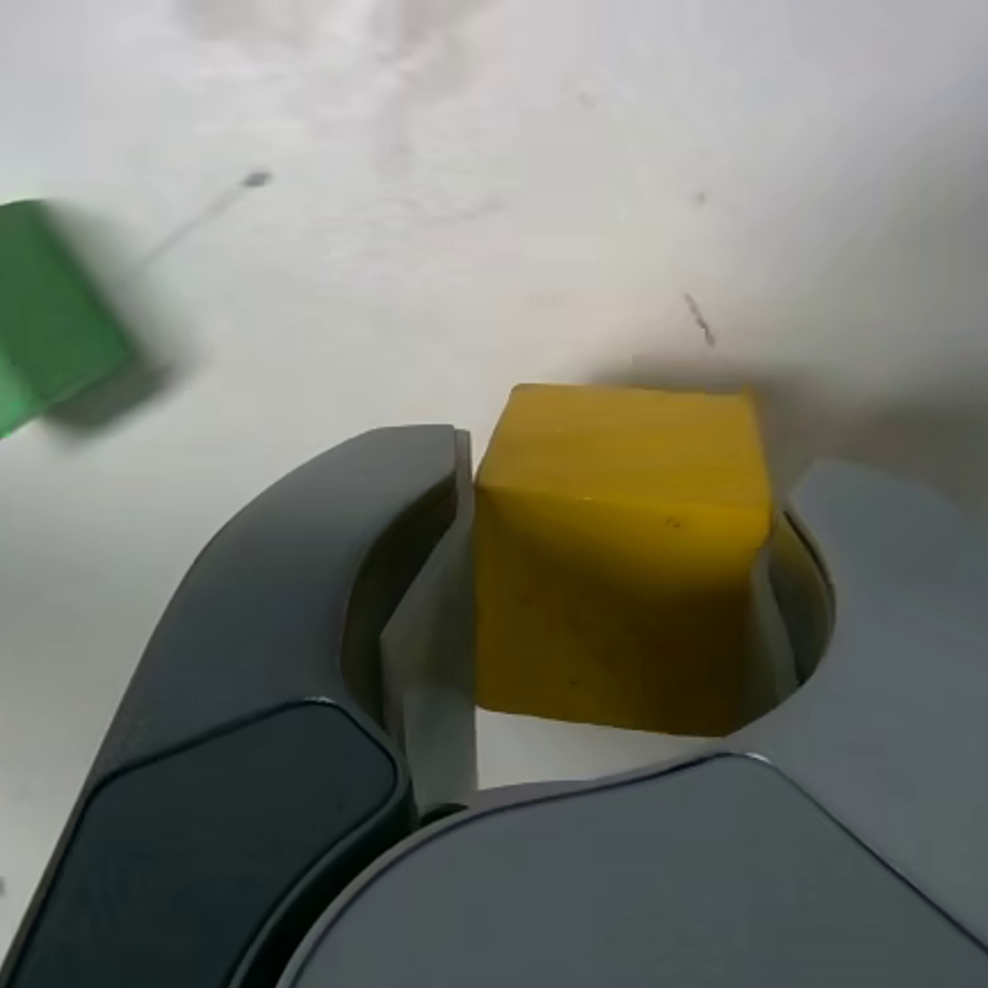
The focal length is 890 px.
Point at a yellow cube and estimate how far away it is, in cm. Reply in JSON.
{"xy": [621, 548], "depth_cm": 11.0}
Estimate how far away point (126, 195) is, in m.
0.179
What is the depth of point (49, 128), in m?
0.176
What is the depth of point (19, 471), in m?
0.222
